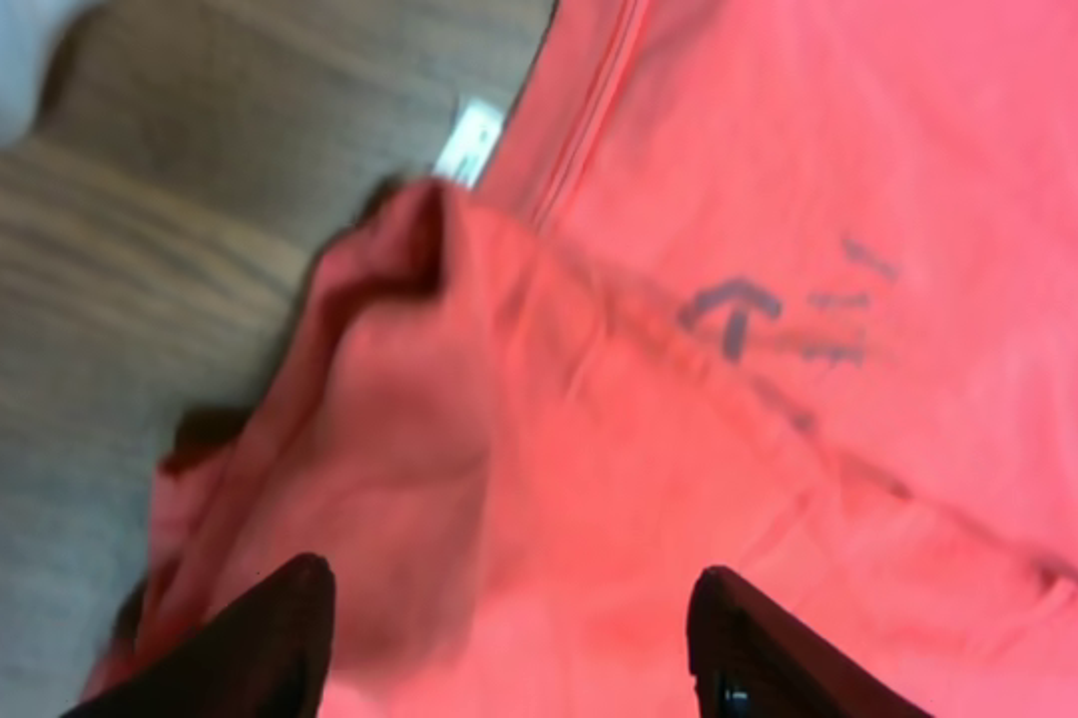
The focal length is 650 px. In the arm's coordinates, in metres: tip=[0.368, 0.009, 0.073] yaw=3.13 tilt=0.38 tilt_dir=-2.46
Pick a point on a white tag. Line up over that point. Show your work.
White tag: pixel (472, 138)
Spot straight below the gripper: (423, 422)
Offset right in the image: about 0.013 m
Offset up in the image: about 0.072 m
Image right, in the arm's axes = (cos(yaw), sin(yaw)) = (cos(3.13), sin(3.13)) = (-1.000, 0.012)
Image up, in the arm's axes = (-sin(yaw), cos(yaw)) = (-0.012, -1.000)
Move = offset right * image right + offset up * image up = 0.013 * (-1.000, 0.012) + 0.072 * (-0.012, -1.000) = (-0.014, -0.072) m
Target = tip + move = (0.368, 0.009) + (-0.014, -0.072) = (0.354, -0.063) m
Distance to move = sqrt((-0.014)^2 + (-0.072)^2) = 0.073 m
Lined up before the move (within 0.02 m)? 0.073 >= 0.02, so no
